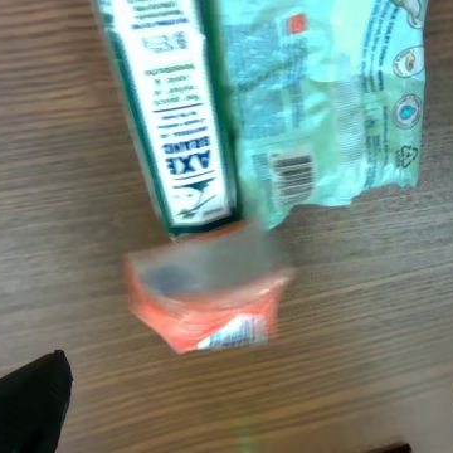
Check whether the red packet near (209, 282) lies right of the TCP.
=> no
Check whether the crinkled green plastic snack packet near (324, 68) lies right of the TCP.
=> yes
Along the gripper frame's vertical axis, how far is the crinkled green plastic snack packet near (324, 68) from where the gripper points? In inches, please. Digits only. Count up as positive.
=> 2.5
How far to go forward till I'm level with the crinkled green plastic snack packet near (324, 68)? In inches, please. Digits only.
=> 2.8
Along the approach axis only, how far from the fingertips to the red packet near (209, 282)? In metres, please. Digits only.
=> 0.053
